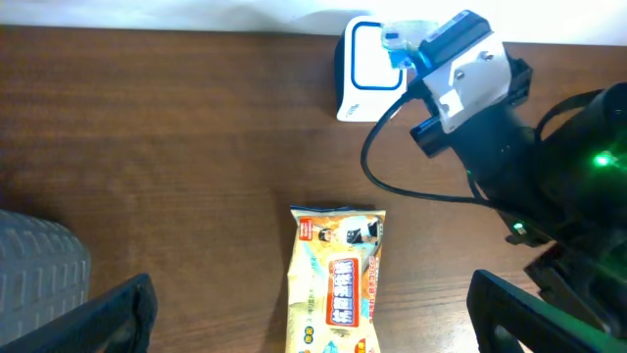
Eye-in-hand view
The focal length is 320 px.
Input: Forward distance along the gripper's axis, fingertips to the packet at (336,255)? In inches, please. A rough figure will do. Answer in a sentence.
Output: The remaining forward travel before the fingers are even with the packet at (336,255) is 10 in.
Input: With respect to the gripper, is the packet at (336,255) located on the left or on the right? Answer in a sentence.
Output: The packet at (336,255) lies to the gripper's right.
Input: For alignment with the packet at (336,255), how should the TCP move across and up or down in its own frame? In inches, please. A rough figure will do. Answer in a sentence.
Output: The in-plane displacement from the gripper axis to the packet at (336,255) amounts to 1 in right and 8 in down.
